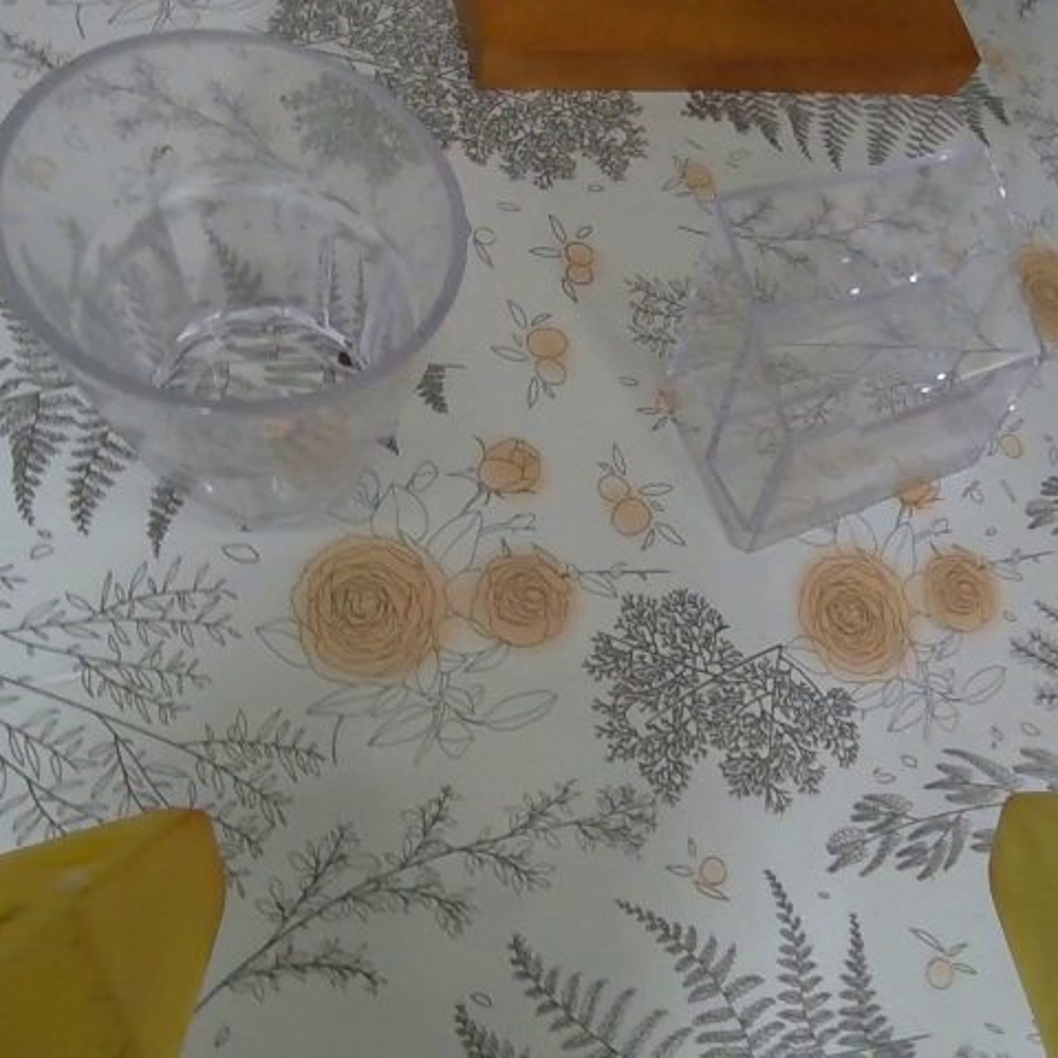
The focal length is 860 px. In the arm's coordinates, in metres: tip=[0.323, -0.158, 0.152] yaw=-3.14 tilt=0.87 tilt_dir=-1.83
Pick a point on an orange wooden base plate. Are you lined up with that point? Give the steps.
Orange wooden base plate: pixel (715, 40)
Spot straight below the gripper: (446, 860)
Offset right in the image ~ 0.079 m
Offset up in the image ~ 0.278 m
Image right, in the arm's axes = (cos(yaw), sin(yaw)) = (cos(-3.14), sin(-3.14)) = (-1.000, -0.002)
Image up, in the arm's axes = (-sin(yaw), cos(yaw)) = (0.002, -1.000)
Move = offset right * image right + offset up * image up = 0.079 * (-1.000, -0.002) + 0.278 * (0.002, -1.000) = (-0.078, -0.278) m
New position = tip + move = (0.323, -0.158) + (-0.078, -0.278) = (0.245, -0.436) m
Length of the move = sqrt((-0.078)**2 + (-0.278)**2) = 0.289 m
Lined up (within 0.02 m)? 0.289 >= 0.02, so no
